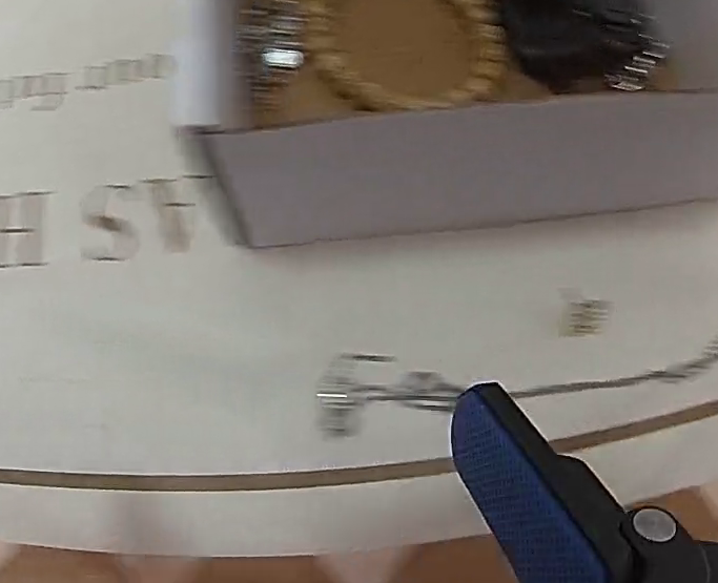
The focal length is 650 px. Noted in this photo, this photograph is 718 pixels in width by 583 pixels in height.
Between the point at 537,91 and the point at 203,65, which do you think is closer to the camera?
the point at 203,65

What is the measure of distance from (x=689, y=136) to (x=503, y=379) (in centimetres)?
8.8

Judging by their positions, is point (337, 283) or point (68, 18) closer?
point (337, 283)

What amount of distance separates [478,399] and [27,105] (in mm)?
205

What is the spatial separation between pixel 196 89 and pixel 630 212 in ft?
0.494

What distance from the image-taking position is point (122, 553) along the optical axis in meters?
0.174

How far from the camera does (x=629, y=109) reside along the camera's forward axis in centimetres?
14.5

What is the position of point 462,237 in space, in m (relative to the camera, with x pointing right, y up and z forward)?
(0.033, 0.016, 0.205)

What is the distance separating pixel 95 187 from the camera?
0.209 metres

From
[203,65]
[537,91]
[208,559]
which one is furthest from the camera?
[537,91]

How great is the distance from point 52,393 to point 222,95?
109 millimetres

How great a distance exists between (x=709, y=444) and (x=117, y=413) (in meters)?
0.190

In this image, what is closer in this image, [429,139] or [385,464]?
[429,139]

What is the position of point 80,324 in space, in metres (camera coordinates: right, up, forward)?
(-0.089, -0.012, 0.195)

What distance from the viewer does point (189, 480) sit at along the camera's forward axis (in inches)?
7.14

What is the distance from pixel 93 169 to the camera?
0.694 ft

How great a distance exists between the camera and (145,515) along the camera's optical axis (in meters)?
0.177

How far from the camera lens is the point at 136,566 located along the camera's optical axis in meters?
0.173

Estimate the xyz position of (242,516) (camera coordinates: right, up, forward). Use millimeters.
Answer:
(-31, -66, 179)

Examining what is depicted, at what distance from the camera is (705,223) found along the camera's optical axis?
0.681ft

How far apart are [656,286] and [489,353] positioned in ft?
0.208

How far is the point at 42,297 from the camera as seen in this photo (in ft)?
0.646

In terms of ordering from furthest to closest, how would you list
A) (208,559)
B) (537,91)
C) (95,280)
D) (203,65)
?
(537,91)
(95,280)
(208,559)
(203,65)
